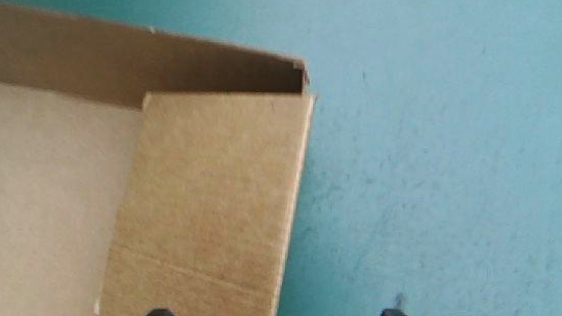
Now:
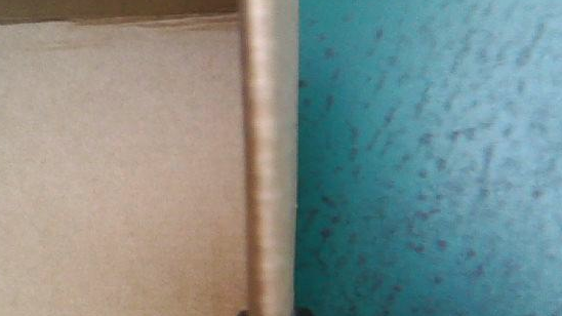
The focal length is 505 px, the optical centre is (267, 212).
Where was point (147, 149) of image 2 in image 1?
out of view
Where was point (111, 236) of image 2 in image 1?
out of view
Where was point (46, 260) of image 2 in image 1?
out of view
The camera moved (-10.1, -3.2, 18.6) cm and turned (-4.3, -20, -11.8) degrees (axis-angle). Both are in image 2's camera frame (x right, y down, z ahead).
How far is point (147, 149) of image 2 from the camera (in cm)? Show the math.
In image 1: out of view, so can't triangulate
Depth ≈ 16.6 cm
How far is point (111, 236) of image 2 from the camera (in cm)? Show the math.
In image 1: out of view, so can't triangulate
Depth ≈ 17.3 cm
